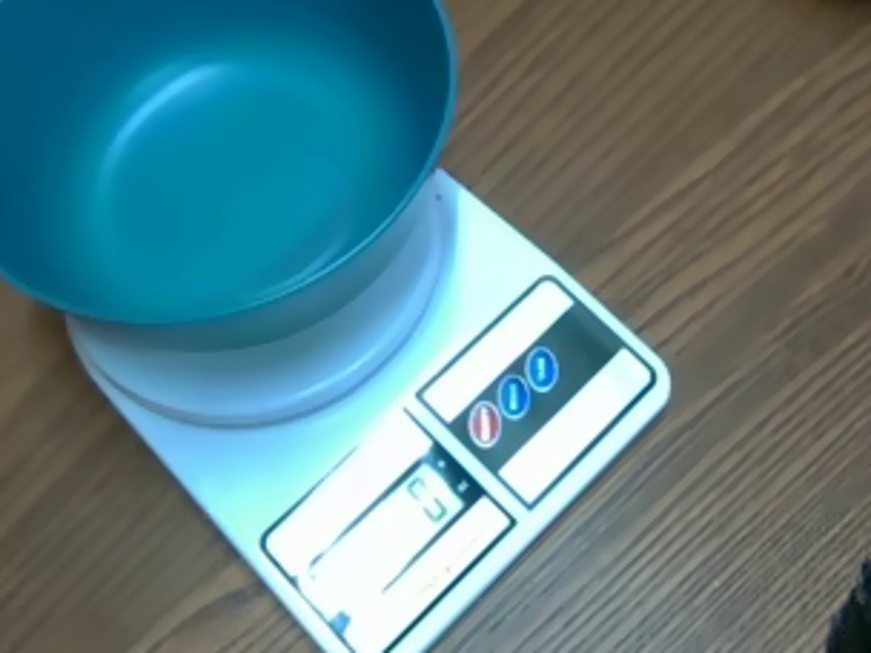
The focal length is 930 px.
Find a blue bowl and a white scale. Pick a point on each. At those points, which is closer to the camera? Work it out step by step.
Blue bowl: pixel (199, 107), depth ~ 36.4 cm
White scale: pixel (382, 442), depth ~ 32.1 cm
Compare the depths: 32.1 < 36.4
Closer: white scale
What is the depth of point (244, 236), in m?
0.338
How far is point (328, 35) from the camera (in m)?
0.360
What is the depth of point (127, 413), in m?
0.335
